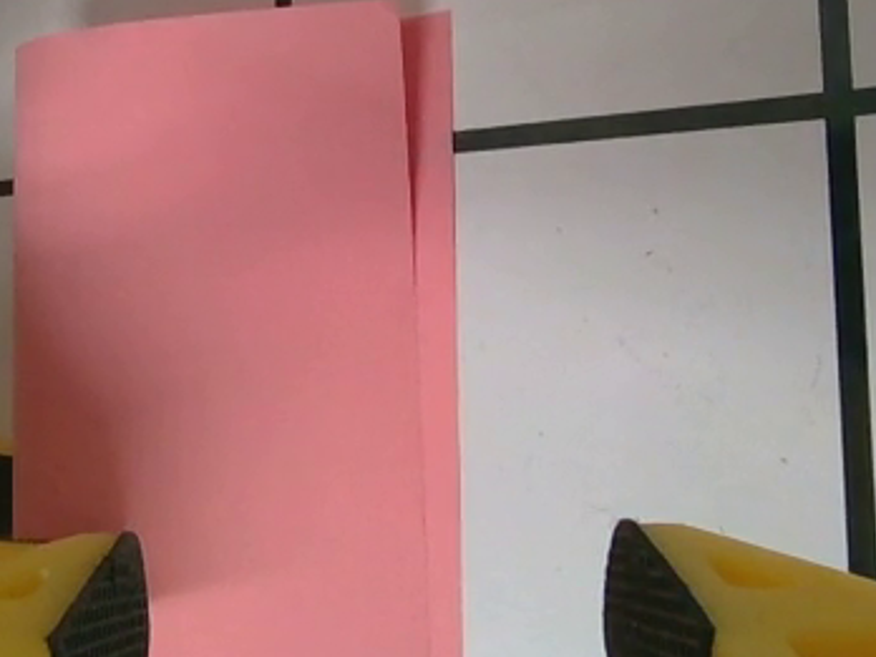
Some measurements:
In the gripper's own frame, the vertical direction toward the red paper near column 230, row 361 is down.
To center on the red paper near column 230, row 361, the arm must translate left.
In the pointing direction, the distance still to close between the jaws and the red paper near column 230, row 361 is 0.09 m.
